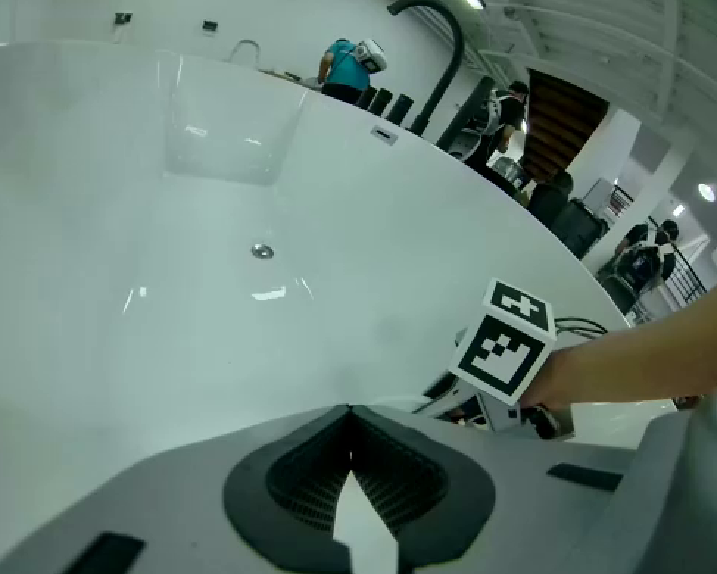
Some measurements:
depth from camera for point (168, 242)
approx. 457 millimeters
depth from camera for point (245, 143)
approx. 778 millimeters
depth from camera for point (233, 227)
approx. 618 millimeters
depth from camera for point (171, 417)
approx. 244 millimeters
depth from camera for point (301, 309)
approx. 532 millimeters
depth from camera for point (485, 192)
approx. 322 millimeters
